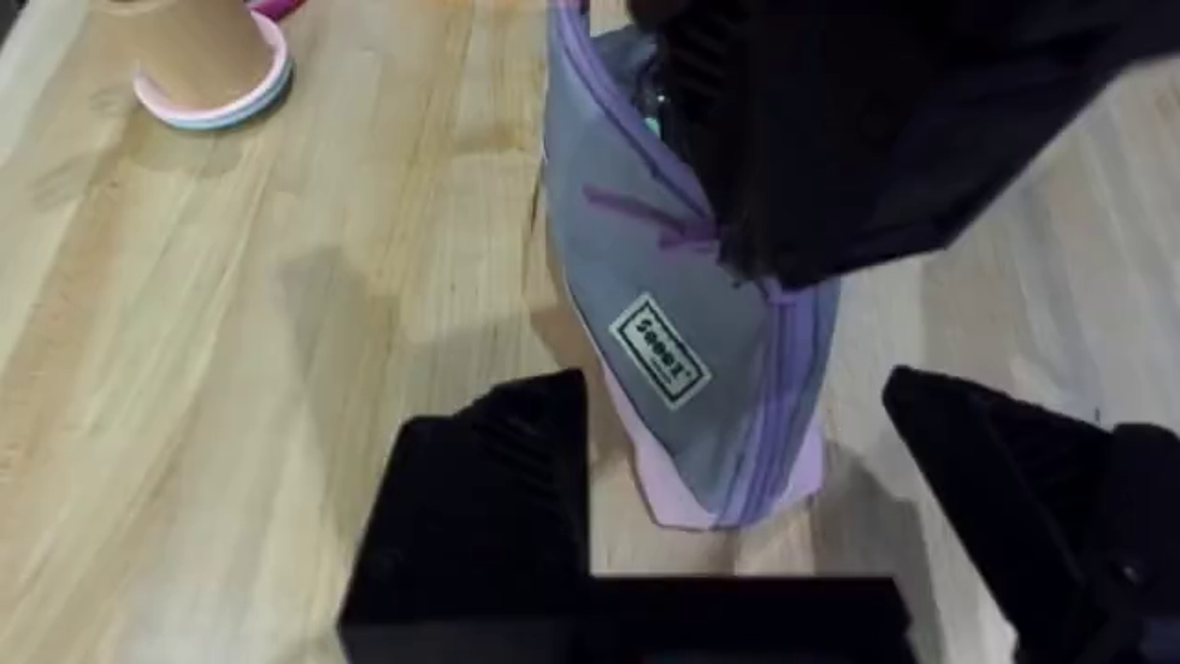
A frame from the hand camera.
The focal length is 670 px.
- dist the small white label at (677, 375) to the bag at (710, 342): 19 millimetres
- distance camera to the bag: 223 millimetres
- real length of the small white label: 40 millimetres
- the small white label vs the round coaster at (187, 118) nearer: The small white label
